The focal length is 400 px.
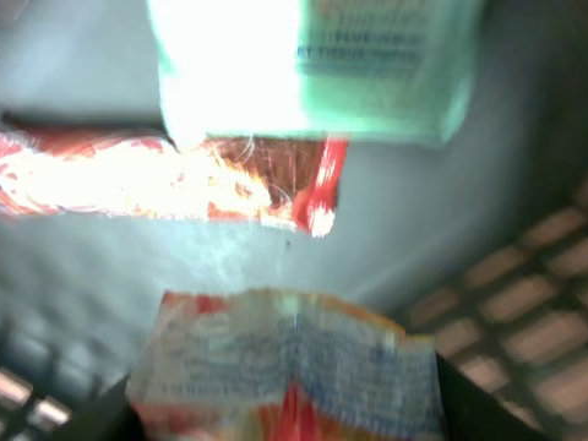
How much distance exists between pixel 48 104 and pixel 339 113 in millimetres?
142

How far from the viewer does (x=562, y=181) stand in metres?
0.192

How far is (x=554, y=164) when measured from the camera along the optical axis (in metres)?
0.194

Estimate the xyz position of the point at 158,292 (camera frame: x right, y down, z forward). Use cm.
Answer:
(-8.2, 4.4, 24.1)

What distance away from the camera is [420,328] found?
0.204 metres

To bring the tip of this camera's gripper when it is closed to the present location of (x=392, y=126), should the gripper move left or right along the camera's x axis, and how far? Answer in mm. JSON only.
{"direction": "right", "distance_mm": 45}

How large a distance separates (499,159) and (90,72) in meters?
0.201

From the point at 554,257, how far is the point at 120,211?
8.32 inches

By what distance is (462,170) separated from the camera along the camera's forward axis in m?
0.198

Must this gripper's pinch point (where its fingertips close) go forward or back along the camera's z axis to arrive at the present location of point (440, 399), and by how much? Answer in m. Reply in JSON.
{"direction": "back", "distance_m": 0.026}

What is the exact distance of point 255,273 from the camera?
0.231 m

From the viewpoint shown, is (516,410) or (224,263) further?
(224,263)

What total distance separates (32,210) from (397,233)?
0.634 feet

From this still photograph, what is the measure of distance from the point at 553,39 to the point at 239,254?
181mm

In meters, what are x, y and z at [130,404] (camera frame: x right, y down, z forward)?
(-0.027, 0.031, 0.066)

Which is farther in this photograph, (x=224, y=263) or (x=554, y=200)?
(x=224, y=263)

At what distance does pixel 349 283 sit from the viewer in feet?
0.752

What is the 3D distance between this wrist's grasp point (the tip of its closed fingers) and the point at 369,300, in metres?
0.146

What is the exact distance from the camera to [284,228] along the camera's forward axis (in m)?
0.217

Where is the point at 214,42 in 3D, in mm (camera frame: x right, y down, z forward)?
(-32, -72, 161)

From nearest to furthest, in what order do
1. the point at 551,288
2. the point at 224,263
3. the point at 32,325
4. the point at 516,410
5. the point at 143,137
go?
the point at 516,410 < the point at 551,288 < the point at 143,137 < the point at 224,263 < the point at 32,325

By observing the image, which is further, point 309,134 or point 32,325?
point 32,325

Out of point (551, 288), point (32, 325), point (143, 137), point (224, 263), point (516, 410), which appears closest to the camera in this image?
point (516, 410)

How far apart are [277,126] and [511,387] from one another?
142mm

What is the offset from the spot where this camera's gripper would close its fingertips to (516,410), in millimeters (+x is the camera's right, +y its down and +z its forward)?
(84, 37, 51)

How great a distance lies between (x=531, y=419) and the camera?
14.2 centimetres

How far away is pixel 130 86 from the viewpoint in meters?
0.188
